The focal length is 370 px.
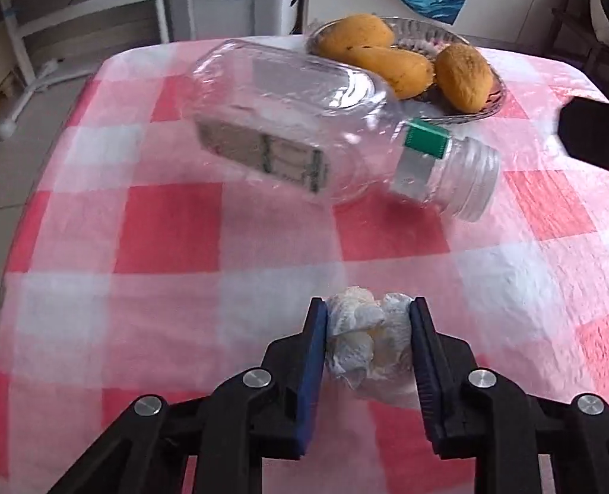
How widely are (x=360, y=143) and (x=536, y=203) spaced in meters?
0.123

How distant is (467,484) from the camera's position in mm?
112

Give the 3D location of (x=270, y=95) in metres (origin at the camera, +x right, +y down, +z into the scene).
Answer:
(-0.017, -0.068, 0.156)

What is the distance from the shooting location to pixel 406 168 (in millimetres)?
151

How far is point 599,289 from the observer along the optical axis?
0.510 ft

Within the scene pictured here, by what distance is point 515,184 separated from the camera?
0.647 feet

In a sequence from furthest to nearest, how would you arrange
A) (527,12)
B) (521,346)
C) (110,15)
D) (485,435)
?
(110,15)
(527,12)
(521,346)
(485,435)

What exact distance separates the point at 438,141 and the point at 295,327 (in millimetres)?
101

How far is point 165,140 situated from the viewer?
208mm

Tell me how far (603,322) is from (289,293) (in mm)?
166

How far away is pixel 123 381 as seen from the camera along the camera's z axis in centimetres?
13.4

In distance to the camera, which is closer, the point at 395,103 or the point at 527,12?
the point at 395,103

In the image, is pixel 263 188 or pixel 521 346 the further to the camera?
pixel 263 188

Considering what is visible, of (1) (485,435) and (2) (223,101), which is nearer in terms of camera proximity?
(1) (485,435)

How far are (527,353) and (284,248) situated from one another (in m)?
0.125

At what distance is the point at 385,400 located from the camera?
120 millimetres

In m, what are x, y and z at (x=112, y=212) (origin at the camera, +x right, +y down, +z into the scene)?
(-0.105, -0.016, 0.179)

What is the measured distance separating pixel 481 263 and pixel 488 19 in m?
1.218

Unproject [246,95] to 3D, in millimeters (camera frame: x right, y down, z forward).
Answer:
(-29, -68, 157)

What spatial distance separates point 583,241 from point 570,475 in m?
0.179

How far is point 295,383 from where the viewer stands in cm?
7.7

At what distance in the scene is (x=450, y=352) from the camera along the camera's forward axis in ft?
0.288

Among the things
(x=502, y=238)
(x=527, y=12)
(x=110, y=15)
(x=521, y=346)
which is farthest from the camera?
(x=110, y=15)
